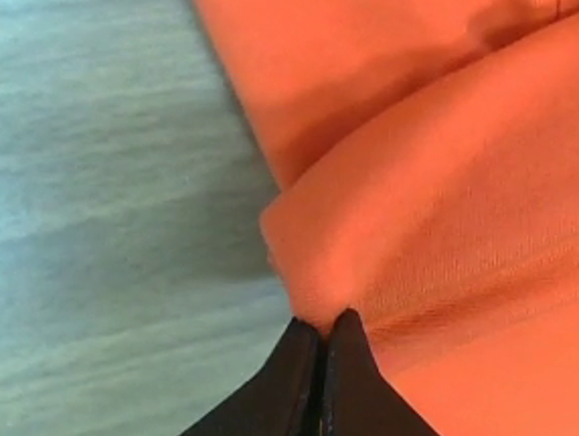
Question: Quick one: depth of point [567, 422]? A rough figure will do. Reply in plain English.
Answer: About 20 centimeters.

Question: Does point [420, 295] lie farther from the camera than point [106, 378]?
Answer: No

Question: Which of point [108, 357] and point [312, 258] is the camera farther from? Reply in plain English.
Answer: Point [108, 357] is the more distant one.

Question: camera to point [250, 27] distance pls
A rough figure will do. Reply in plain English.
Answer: I'd say 15 centimeters.

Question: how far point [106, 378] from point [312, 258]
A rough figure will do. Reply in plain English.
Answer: Roughly 7 centimeters in a straight line.

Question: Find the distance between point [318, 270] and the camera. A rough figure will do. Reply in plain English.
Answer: 14 centimeters from the camera.

